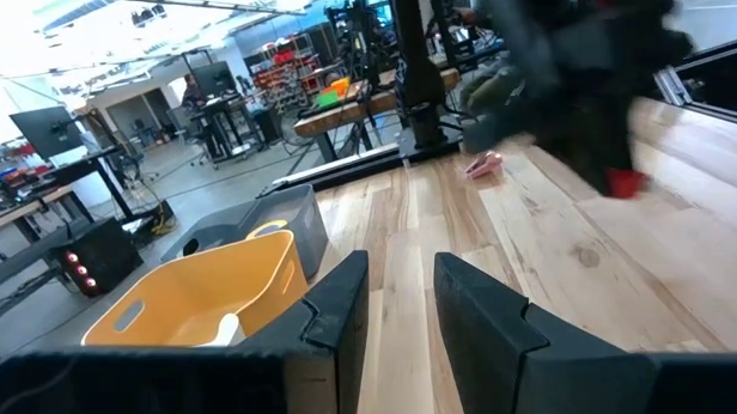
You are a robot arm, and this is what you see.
- Quick one: depth of point (422,372)? Answer in mm.
- roughly 301 mm
- Tell which is farther away: point (471,312) or point (724,68).
- point (724,68)
- Which is farther from the spot the photo was taken from, point (714,151) or point (65,65)?
- point (65,65)
- Quick one: depth of point (306,41)? Answer in mm.
- roughly 4681 mm
- If I'm looking through this camera, how far away is point (195,192)? Answer in mm.
- roughly 4567 mm
